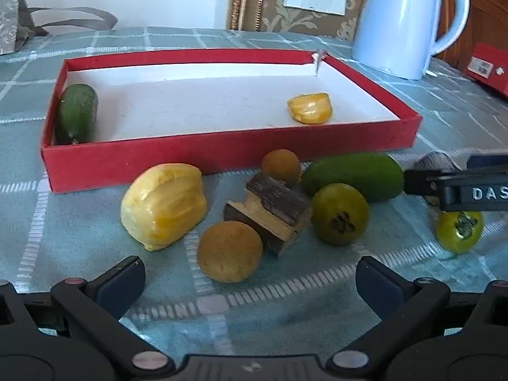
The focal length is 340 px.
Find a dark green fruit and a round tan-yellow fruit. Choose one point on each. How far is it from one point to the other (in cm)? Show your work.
Dark green fruit: pixel (75, 114), depth ≈ 21.7 cm
Round tan-yellow fruit: pixel (230, 248), depth ≈ 15.3 cm
Gap across the image ≈ 13.8 cm
Depth gap = 21.7 − 15.3 = 6.4 cm
Distance = √(gap across the image² + depth gap²) = √(13.8² + 6.4²) = 15.2 cm
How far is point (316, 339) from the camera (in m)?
0.139
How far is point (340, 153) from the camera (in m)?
0.270
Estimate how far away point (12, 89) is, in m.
0.313
